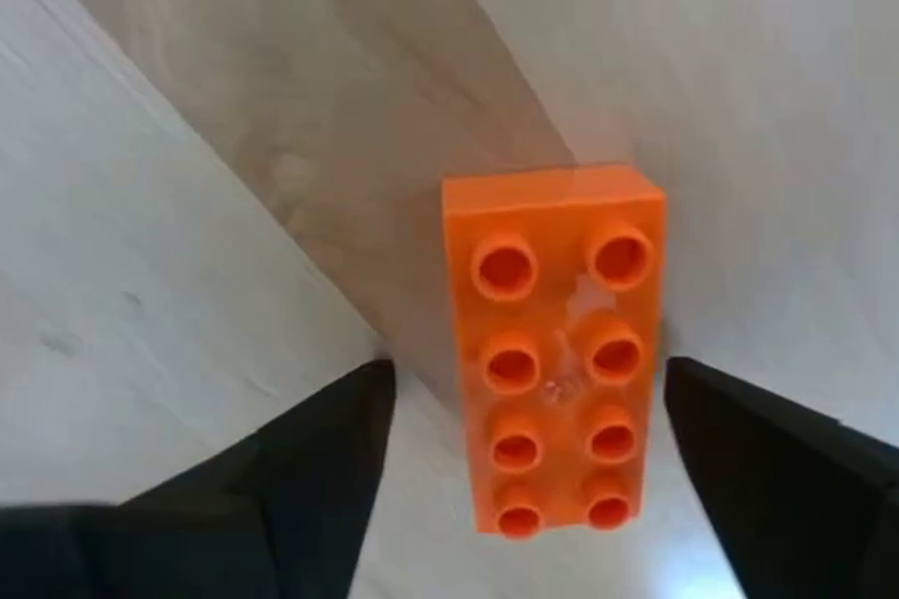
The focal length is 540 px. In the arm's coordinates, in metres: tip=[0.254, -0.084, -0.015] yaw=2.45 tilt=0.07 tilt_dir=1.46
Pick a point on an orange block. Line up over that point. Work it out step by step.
Orange block: at (555, 345)
Going straight down, the gripper lands at: (530, 385)
Gap right in the image ~ 0.000 m
Gap up in the image ~ 0.022 m
Image right, in the arm's axes = (cos(yaw), sin(yaw)) = (cos(2.45), sin(2.45)) = (-0.770, 0.638)
Image up, in the arm's axes = (-sin(yaw), cos(yaw)) = (-0.638, -0.770)
Move = gap right * image right + gap up * image up = 0.000 * (-0.770, 0.638) + 0.022 * (-0.638, -0.770) = (-0.014, -0.017) m
New position = tip + move = (0.254, -0.084) + (-0.014, -0.017) = (0.240, -0.101) m
Distance to move = sqrt((-0.014)**2 + (-0.017)**2) = 0.022 m
Lined up already (within 0.02 m)? 0.022 >= 0.02, so no
